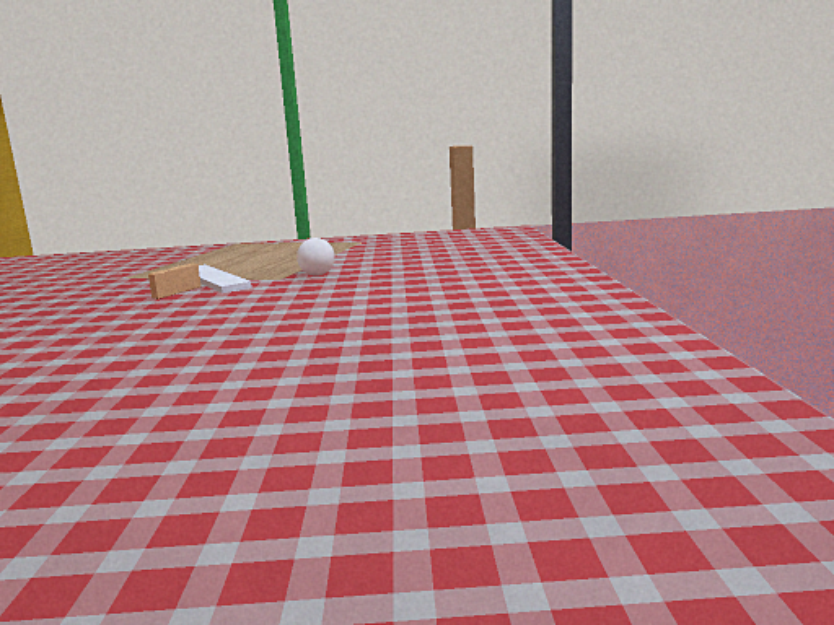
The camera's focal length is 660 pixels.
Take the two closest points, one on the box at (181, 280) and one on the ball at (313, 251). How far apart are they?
10.7 centimetres.
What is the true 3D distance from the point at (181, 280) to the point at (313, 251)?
14.3 centimetres.
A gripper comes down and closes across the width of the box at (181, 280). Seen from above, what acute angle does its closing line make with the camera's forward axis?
60 degrees.
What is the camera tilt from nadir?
75 degrees.
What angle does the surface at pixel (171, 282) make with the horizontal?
90 degrees.
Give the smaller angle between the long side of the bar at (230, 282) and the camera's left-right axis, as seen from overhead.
54 degrees.
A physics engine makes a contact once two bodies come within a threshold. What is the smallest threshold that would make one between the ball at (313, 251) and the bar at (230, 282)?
6.1 centimetres.
